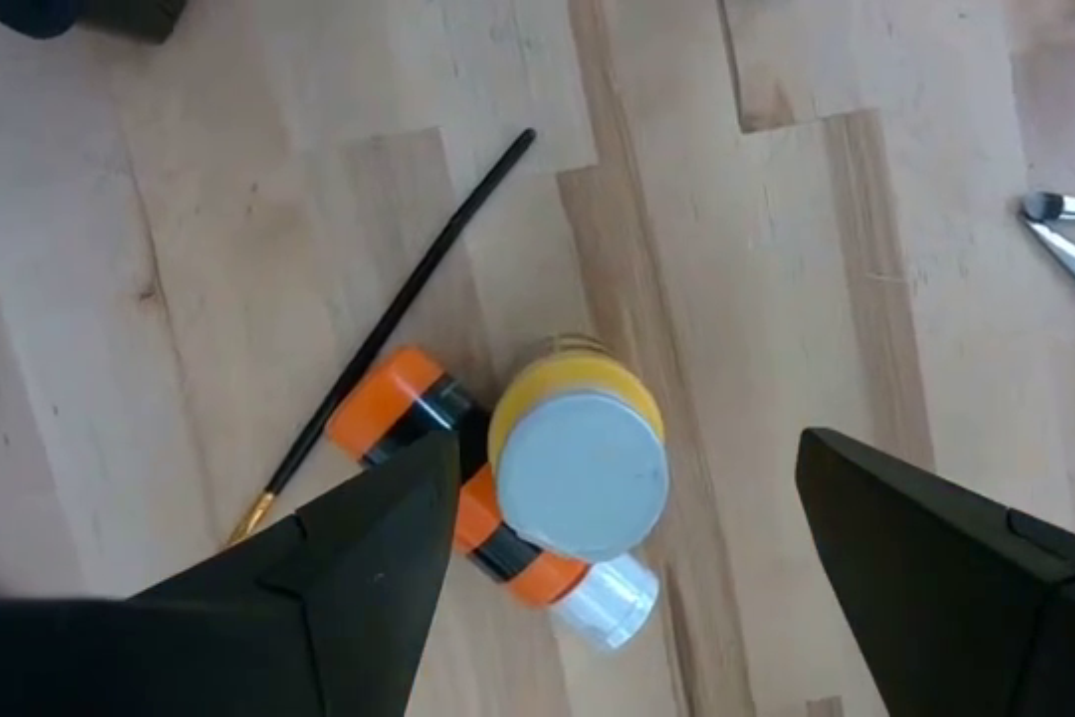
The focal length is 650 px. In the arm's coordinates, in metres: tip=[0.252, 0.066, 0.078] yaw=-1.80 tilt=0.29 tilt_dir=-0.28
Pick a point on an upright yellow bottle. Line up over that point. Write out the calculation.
Upright yellow bottle: at (578, 473)
Where the gripper would land: (648, 464)
Gap right in the image ≈ -0.012 m
Gap up in the image ≈ -0.001 m
Image right, in the arm's axes = (cos(yaw), sin(yaw)) = (cos(-1.80), sin(-1.80)) = (-0.227, -0.974)
Image up, in the arm's axes = (-sin(yaw), cos(yaw)) = (0.974, -0.227)
Move = gap right × image right + gap up × image up = -0.012 × (-0.227, -0.974) + (-0.001) × (0.974, -0.227) = (0.002, 0.012) m
Goal = tip + move = (0.252, 0.066) + (0.002, 0.012) = (0.254, 0.078) m
Distance to move = √(0.002² + 0.012²) = 0.012 m
Lined up already (within 0.02 m)? 0.012 < 0.02, so yes
